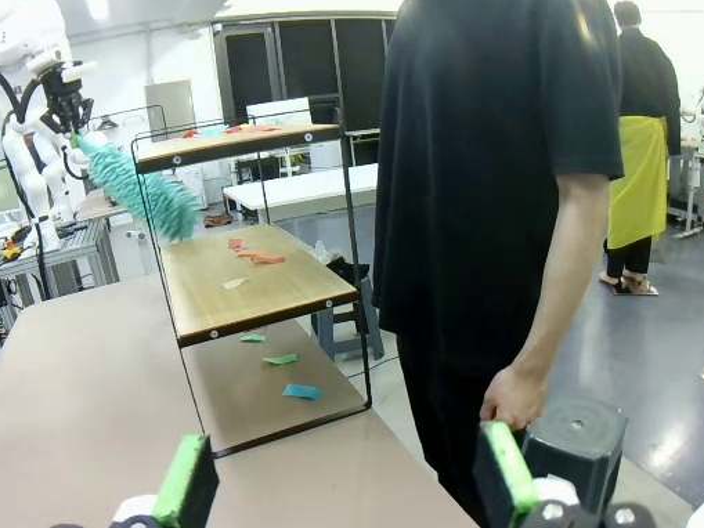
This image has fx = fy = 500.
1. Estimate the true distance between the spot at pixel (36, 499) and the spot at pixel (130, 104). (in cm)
627.7 cm.
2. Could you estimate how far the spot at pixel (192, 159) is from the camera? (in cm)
43.9 cm.
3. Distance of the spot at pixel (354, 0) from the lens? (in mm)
6381 mm.
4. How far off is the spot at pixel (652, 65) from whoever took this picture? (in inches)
82.6 in.
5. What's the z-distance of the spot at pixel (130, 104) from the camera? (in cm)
573.2 cm.
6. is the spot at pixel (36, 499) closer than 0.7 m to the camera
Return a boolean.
True
